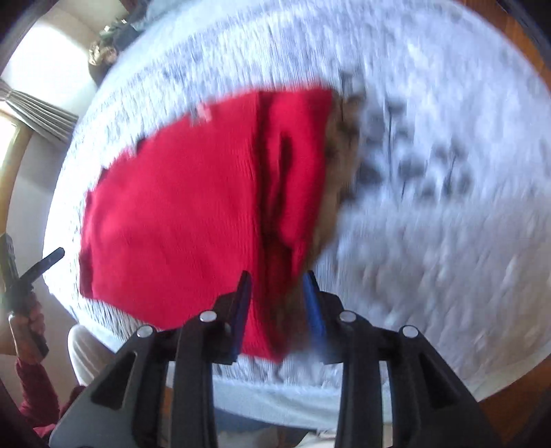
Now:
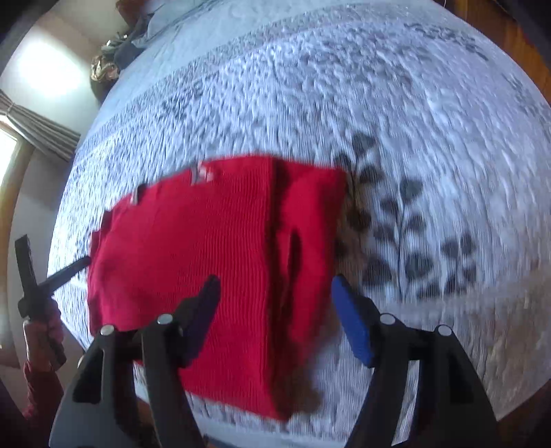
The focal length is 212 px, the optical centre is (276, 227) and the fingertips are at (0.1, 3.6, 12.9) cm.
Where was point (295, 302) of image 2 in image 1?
[287, 203]
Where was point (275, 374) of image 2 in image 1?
[267, 302]
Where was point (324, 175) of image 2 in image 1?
[314, 101]
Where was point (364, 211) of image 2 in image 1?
[352, 129]
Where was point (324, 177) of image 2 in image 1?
[313, 101]
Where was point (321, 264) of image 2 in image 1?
[312, 171]
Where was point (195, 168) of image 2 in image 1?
[194, 110]
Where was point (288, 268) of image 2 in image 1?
[279, 174]
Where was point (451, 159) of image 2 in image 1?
[433, 86]
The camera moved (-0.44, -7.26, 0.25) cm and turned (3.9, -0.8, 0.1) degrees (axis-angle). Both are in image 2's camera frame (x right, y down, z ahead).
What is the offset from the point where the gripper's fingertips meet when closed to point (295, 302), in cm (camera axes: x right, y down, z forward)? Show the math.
Match in image 1: (287, 203)
Lens distortion: small
With the camera's turn undone = (287, 203) rotated by (-3.9, 0.8, -0.1) degrees = (290, 217)
Shift in y = 217 − 302 = -85 px
Pixels from centre = 217 − 227 = -10 px
Depth = (focal length × move down − pixels from centre × move ahead) ÷ shift = (212 × (-7.26) − (-10) × 0.25) ÷ (-85) = (-1539.12 − (-2.5)) ÷ (-85) = -1536.62 ÷ (-85) = 18.1 cm
Right of the camera ≈ 1.7 cm
Down from the camera ≈ 6.7 cm
Offset = (right, down, depth) − fingertips = (1.7, 6.7, 18.1) − (0.1, 3.6, 12.9) = (1.6, 3.1, 5.2) cm
Between the fingers? no
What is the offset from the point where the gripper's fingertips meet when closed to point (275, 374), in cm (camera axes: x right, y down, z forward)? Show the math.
Match in image 1: (267, 302)
Lens distortion: too large to triangulate
Estimated depth ≈ 16.4 cm
Right of the camera ≈ -0.1 cm
Down from the camera ≈ 13.8 cm
Offset = (right, down, depth) − fingertips = (-0.1, 13.8, 16.4) − (0.1, 3.6, 12.9) = (-0.2, 10.2, 3.5) cm
Between the fingers? no
